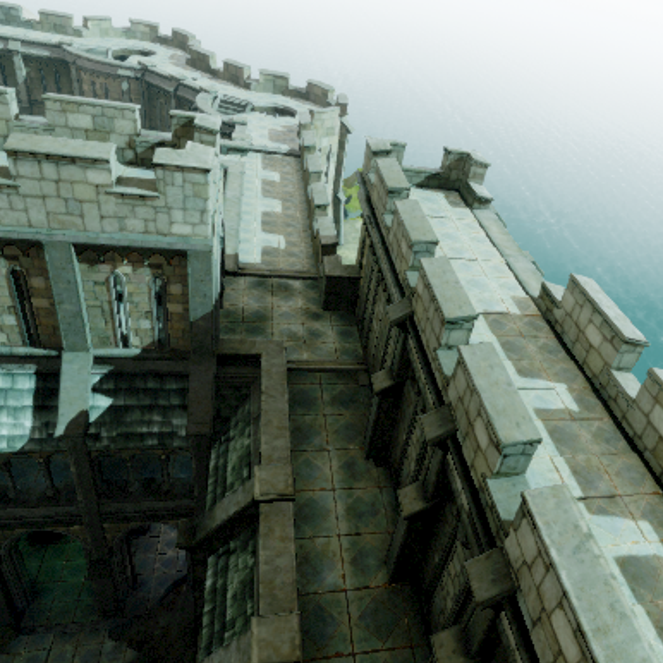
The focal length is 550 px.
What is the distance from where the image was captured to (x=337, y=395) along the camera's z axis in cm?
1669

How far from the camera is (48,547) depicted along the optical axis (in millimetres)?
23224

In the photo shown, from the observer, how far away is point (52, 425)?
16407 mm

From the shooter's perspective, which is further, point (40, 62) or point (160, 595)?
point (40, 62)

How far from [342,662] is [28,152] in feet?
40.5

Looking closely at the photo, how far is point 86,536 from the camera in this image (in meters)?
18.7

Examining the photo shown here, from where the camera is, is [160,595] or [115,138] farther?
[160,595]

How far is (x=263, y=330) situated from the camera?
1881cm

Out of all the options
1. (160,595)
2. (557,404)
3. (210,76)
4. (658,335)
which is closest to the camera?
(557,404)

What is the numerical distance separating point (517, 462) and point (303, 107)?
3816 centimetres

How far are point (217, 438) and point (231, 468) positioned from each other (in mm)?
1692

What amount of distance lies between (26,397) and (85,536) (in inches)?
220

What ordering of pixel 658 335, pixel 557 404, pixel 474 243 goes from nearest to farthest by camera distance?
pixel 557 404 → pixel 474 243 → pixel 658 335

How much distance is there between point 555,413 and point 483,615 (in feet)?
13.0

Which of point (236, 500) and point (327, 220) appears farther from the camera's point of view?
point (327, 220)

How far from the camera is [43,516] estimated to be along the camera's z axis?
59.7ft

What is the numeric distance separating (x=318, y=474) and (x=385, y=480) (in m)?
1.74

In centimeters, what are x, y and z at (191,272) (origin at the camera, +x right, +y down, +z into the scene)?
(-349, -154, 1482)

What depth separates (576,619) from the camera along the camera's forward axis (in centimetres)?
554

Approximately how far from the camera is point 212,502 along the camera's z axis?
15078mm

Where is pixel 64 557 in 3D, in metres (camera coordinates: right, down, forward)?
(-10.01, 8.65, 22.92)

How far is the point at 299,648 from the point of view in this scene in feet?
33.1

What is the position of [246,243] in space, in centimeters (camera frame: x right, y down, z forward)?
(-342, -377, 2397)
